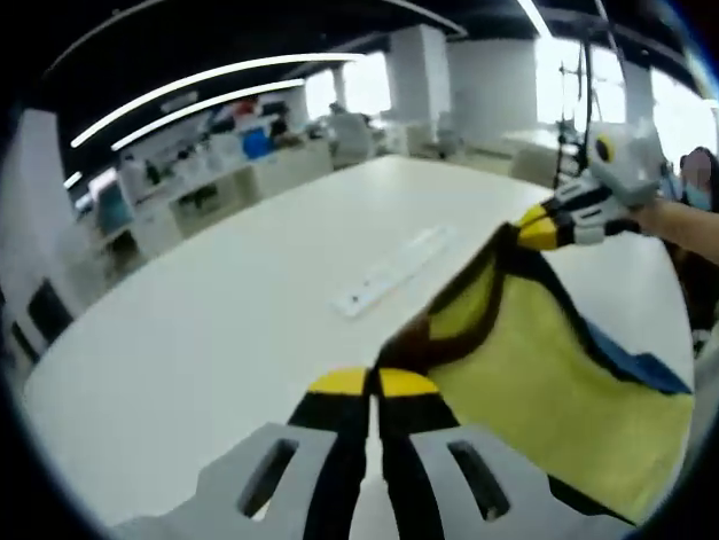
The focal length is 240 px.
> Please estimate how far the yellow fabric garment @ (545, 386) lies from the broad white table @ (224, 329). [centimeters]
My estimate is 40.6 centimeters.
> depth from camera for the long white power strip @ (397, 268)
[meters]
About 0.375 meters from the camera.
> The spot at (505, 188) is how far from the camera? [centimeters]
It's 59.9 centimeters away.
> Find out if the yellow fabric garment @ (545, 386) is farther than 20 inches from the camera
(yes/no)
no
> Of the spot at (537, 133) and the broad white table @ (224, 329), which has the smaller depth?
The broad white table @ (224, 329) is closest.
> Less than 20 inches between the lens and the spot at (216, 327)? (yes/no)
yes
